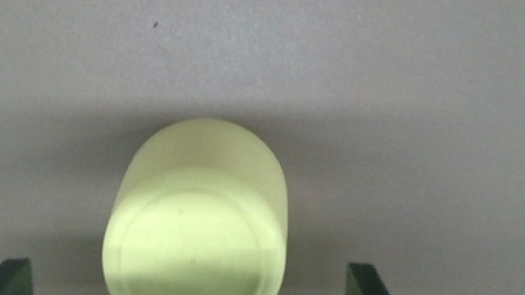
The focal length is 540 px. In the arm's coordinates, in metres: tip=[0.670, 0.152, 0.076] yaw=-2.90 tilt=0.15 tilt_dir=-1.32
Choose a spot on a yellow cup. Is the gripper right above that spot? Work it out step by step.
Yellow cup: at (196, 230)
Going straight down, the gripper lands at: (194, 276)
Offset right in the image ≈ 0.000 m
Offset up in the image ≈ 0.014 m
Image right, in the arm's axes = (cos(yaw), sin(yaw)) = (cos(-2.90), sin(-2.90)) = (-0.971, -0.239)
Image up, in the arm's axes = (-sin(yaw), cos(yaw)) = (0.239, -0.971)
Move = offset right · image right + offset up · image up = 0.000 · (-0.971, -0.239) + 0.014 · (0.239, -0.971) = (0.003, -0.014) m
Target = tip + move = (0.670, 0.152) + (0.003, -0.014) = (0.673, 0.138) m
Length of the move = √(0.003² + (-0.014)²) = 0.014 m
Lined up (within 0.02 m)? 0.014 < 0.02, so yes
